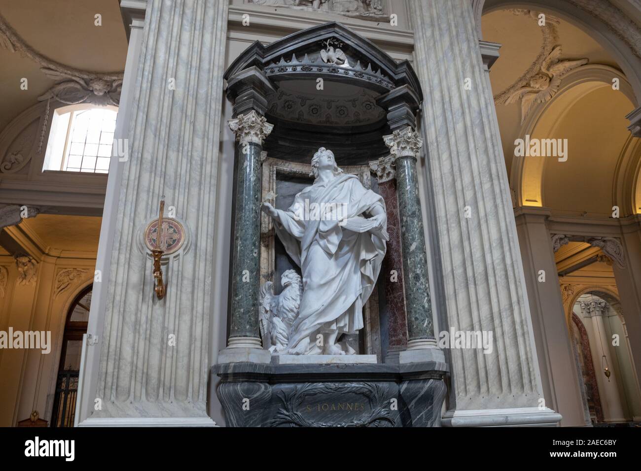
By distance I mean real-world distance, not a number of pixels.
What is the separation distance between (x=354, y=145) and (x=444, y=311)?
6.17ft

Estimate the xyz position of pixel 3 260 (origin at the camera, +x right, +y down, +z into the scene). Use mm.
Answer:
(-6490, 509, 10977)

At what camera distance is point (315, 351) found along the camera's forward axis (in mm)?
4203

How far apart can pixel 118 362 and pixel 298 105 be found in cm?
288

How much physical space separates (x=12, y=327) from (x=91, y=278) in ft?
6.18

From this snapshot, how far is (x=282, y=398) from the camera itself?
3.82m

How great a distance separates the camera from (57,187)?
368 inches

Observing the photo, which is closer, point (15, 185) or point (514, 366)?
point (514, 366)

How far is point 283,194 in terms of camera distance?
5145 mm

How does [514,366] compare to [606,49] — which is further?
[606,49]

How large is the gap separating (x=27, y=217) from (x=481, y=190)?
305 inches

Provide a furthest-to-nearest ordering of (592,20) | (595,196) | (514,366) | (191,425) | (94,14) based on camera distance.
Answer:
(595,196) > (94,14) > (592,20) > (514,366) > (191,425)

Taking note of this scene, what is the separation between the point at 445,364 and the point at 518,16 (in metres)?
6.78

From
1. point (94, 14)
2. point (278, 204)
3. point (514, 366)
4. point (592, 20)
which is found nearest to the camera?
point (514, 366)

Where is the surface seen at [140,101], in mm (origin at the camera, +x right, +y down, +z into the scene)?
(-1457, -1090, 4352)

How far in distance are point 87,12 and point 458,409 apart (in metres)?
8.08

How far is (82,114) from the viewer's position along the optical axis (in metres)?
10.7

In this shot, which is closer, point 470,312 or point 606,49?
point 470,312

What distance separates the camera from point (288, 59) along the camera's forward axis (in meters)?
4.76

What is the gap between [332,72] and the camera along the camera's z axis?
4.75 meters

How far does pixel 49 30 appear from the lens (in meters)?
8.70

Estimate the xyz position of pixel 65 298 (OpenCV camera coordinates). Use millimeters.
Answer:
(-5550, 1381, 11695)

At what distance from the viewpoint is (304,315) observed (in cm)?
425
